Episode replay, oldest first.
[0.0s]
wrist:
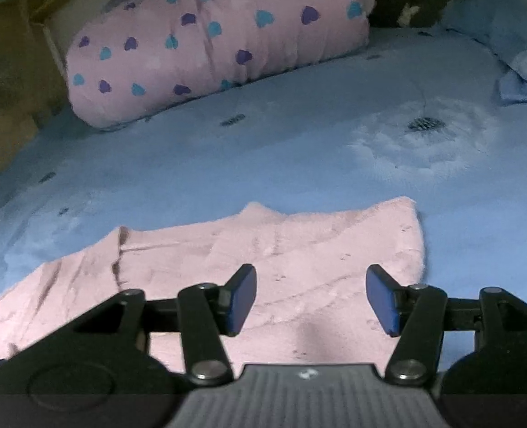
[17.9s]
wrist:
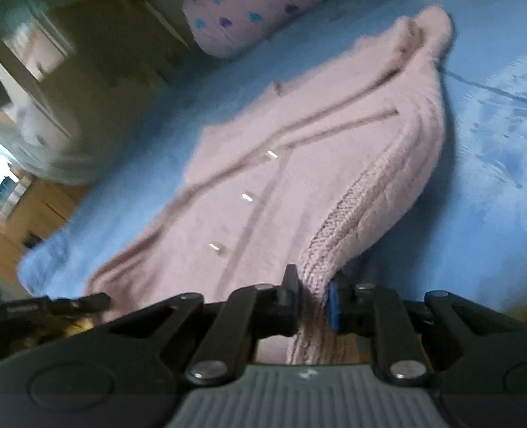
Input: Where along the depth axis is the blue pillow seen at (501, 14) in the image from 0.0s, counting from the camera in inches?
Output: 18.3 in.
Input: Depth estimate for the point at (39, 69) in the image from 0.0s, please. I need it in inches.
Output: 50.1 in.
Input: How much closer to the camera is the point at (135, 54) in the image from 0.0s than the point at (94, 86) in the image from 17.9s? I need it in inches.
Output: 22.2 in.
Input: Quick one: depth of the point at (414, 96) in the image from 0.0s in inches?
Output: 16.9 in.
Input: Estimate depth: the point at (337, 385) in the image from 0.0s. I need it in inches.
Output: 2.1 in.
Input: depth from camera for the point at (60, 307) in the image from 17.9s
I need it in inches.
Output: 10.7 in.
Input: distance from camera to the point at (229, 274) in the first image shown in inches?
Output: 10.5 in.
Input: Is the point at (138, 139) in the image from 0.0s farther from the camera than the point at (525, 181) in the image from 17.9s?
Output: Yes.
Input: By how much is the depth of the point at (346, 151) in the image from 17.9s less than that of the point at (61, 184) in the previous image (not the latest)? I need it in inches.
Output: 16.7 in.
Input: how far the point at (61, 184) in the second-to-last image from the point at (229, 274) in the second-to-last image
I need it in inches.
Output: 25.3 in.
